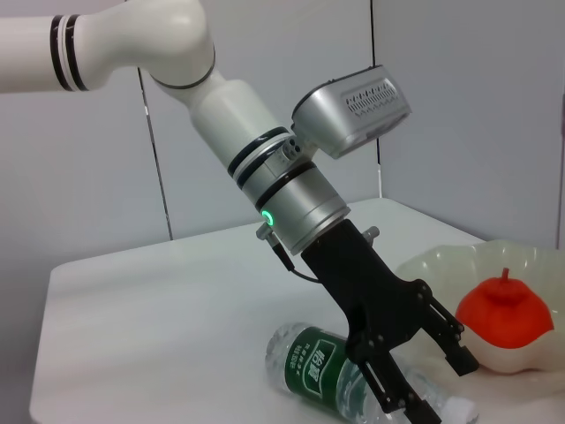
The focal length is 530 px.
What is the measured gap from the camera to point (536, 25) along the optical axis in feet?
2.051

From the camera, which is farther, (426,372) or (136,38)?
(426,372)

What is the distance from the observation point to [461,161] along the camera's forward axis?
31.42 inches

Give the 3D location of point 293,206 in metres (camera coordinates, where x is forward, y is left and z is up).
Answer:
(0.377, -0.004, 0.005)

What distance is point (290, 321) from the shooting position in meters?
0.607

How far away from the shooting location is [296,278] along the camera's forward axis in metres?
0.713

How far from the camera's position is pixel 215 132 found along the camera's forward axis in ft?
1.321

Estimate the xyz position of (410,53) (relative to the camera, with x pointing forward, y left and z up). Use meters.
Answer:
(0.851, -0.193, 0.253)

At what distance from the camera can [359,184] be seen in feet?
3.308

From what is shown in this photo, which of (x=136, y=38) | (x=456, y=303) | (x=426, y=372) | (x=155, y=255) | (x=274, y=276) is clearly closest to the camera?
(x=136, y=38)

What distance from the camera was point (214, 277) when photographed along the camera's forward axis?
742 millimetres

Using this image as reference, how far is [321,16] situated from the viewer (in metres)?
0.892

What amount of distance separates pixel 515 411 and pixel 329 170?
0.603 meters

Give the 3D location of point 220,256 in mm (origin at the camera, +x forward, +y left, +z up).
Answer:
(815, 104, -66)

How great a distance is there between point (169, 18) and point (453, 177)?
563 mm

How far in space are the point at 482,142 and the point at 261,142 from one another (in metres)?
0.463

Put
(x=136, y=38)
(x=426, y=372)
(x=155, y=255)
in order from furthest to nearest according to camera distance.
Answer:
(x=155, y=255) → (x=426, y=372) → (x=136, y=38)

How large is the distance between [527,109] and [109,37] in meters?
0.504

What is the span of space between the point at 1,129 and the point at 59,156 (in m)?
0.085

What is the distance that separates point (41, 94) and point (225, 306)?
0.424 m

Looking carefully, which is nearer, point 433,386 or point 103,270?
point 433,386

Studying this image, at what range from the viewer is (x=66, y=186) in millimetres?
831

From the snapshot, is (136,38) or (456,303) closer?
(136,38)
